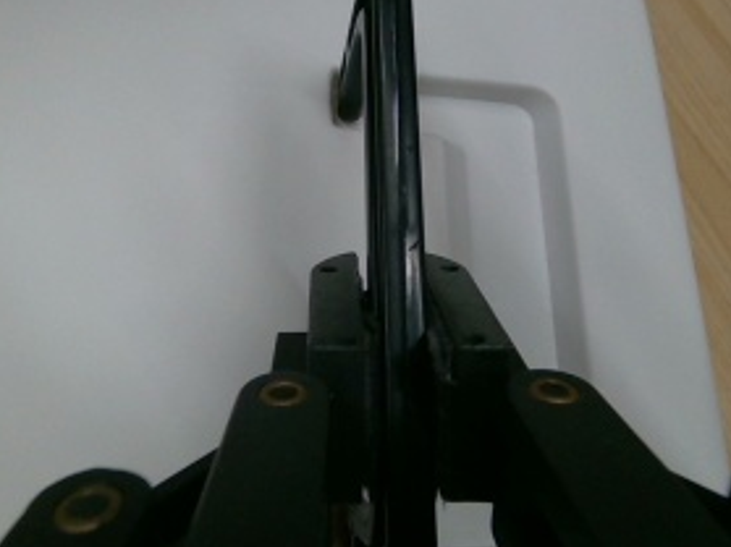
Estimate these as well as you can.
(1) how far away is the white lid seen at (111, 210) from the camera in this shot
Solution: About 149 millimeters
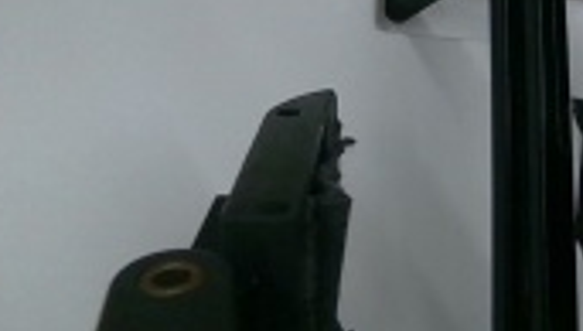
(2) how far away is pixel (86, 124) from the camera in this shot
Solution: About 156 millimeters
